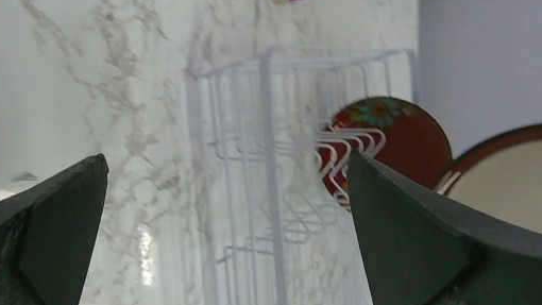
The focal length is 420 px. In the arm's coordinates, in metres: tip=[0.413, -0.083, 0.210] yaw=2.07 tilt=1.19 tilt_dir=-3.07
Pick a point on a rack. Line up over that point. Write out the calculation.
Rack: at (290, 300)
Going straight down, the gripper lands at: (21, 163)
Offset right in the picture ≈ 0.329 m
Offset up in the picture ≈ -0.169 m
Picture right, in the arm's axes = (cos(yaw), sin(yaw)) = (cos(2.07), sin(2.07)) = (-0.479, 0.878)
Picture up, in the arm's axes = (-sin(yaw), cos(yaw)) = (-0.878, -0.479)
Move = offset right × picture right + offset up × picture up = 0.329 × (-0.479, 0.878) + (-0.169) × (-0.878, -0.479) = (-0.009, 0.370) m
Goal = tip + move = (0.413, -0.083) + (-0.009, 0.370) = (0.404, 0.287) m
Distance to move = √((-0.009)² + 0.370²) = 0.370 m
Lined up before the move (within 0.02 m)? 0.370 ≥ 0.02, so no
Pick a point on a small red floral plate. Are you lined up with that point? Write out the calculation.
Small red floral plate: at (389, 129)
Going straight down, the gripper lands at: (21, 163)
Offset right in the picture ≈ 0.393 m
Offset up in the picture ≈ 0.038 m
Picture right, in the arm's axes = (cos(yaw), sin(yaw)) = (cos(2.07), sin(2.07)) = (-0.479, 0.878)
Picture up, in the arm's axes = (-sin(yaw), cos(yaw)) = (-0.878, -0.479)
Move = offset right × picture right + offset up × picture up = 0.393 × (-0.479, 0.878) + 0.038 × (-0.878, -0.479) = (-0.222, 0.327) m
Goal = tip + move = (0.413, -0.083) + (-0.222, 0.327) = (0.191, 0.244) m
Distance to move = √((-0.222)² + 0.327²) = 0.395 m
Lined up (within 0.02 m)? 0.395 ≥ 0.02, so no
